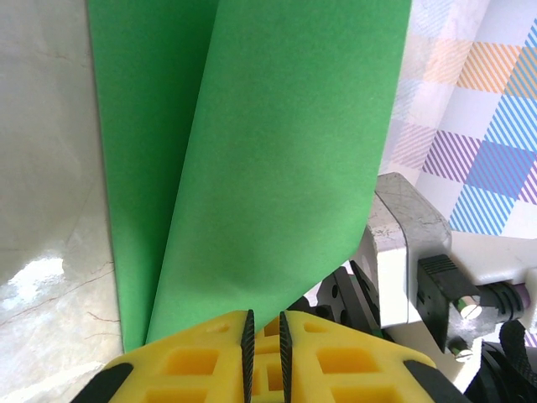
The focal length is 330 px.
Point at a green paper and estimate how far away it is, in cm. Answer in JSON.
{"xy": [297, 92], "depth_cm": 7.0}
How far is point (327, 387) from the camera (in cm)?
5.5
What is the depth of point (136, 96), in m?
0.082
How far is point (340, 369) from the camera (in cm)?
7.1
